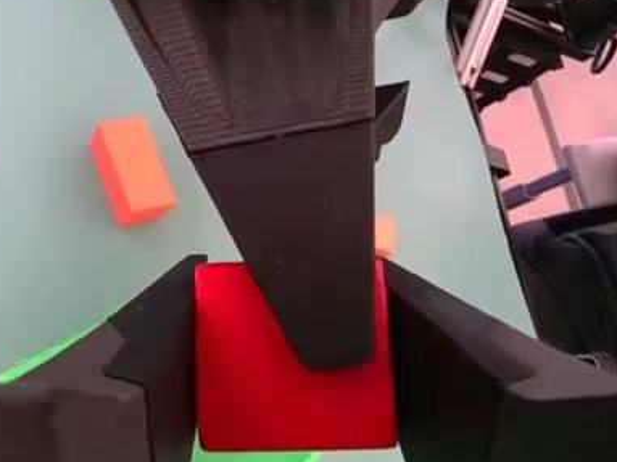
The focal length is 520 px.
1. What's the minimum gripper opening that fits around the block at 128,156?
0.039 m.
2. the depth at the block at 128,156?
0.313 m.
